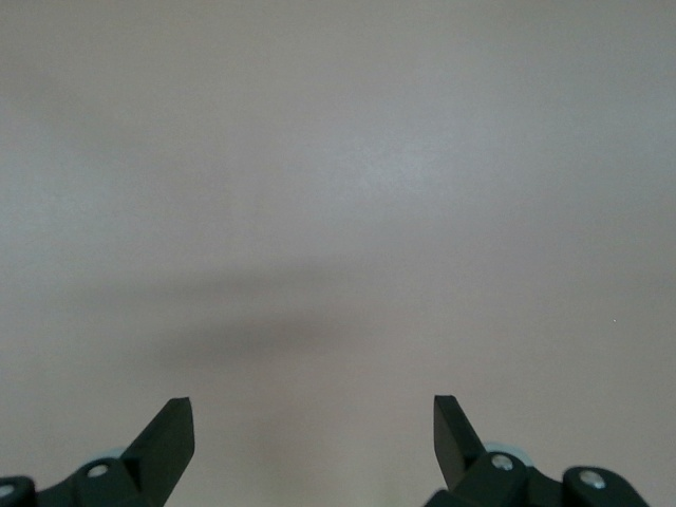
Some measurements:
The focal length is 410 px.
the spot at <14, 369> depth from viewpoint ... 64 cm
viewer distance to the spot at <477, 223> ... 61 cm
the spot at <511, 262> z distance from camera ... 62 cm
